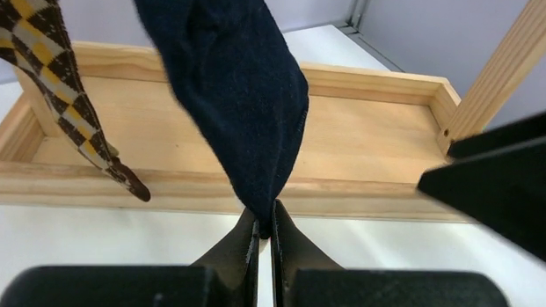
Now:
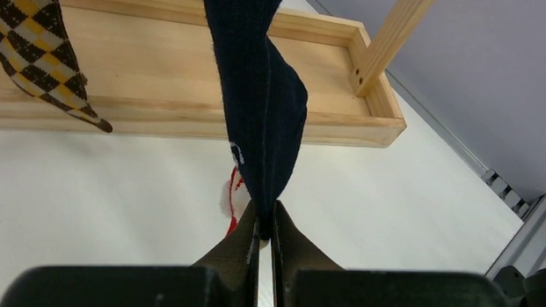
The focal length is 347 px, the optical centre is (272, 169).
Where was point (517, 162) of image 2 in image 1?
out of view
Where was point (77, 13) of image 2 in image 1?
[148, 86]
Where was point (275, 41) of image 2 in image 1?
[344, 103]
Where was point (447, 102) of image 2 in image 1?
out of view
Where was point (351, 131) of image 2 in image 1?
hidden
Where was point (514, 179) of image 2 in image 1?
out of view
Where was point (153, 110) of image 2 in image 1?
[212, 185]
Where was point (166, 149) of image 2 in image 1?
[226, 228]
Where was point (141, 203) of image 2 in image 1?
hidden
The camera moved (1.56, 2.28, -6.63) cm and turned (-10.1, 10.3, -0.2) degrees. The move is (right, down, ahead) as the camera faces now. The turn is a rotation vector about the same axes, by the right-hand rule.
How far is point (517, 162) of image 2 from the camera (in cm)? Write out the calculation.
Same point in image 1: out of view, so can't triangulate
Depth ≈ 60.9 cm
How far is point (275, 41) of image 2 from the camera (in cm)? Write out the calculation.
Same point in image 1: (344, 103)
Lens distortion: small
With the camera's turn undone = (344, 103) rotated by (10.1, -10.3, 0.2) degrees = (283, 39)
Parallax in x = 283 − 275 = 8 px, too small to triangulate
Depth ≈ 58.1 cm
